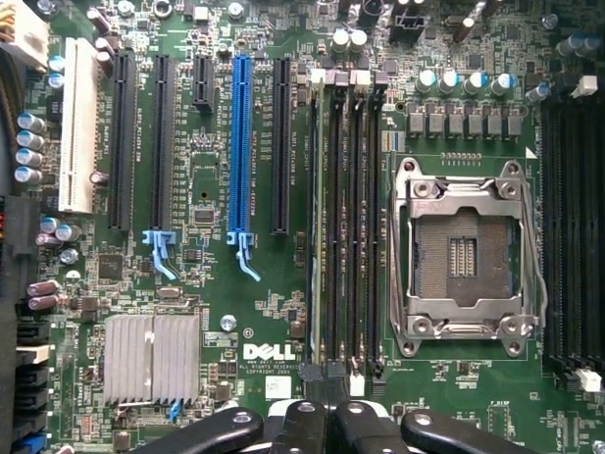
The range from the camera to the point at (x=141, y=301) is 19.9 centimetres.
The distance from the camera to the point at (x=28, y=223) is 18.8 centimetres.
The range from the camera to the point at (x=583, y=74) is 21.1 centimetres.
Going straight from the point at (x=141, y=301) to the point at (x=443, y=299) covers 15.6 centimetres.
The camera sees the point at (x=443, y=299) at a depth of 19.7 centimetres.
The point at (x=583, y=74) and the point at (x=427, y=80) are 9.1 centimetres apart.
